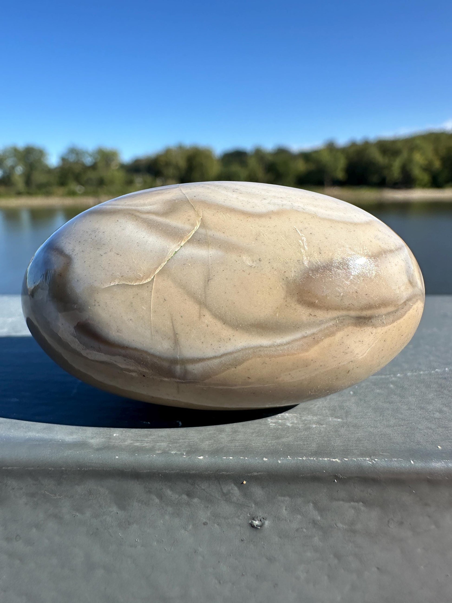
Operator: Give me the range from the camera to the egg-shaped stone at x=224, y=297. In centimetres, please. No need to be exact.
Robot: 10 cm.
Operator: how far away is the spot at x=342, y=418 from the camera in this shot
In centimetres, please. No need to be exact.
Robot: 11 cm.
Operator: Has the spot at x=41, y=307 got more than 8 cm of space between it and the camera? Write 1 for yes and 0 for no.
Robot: 1
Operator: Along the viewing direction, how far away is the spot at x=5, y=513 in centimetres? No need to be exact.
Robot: 10 cm.
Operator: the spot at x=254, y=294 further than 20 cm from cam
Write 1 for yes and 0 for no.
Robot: 0
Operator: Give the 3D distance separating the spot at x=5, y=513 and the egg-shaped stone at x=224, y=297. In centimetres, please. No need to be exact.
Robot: 5 cm.
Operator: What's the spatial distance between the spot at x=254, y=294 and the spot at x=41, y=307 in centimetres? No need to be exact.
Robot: 4 cm.
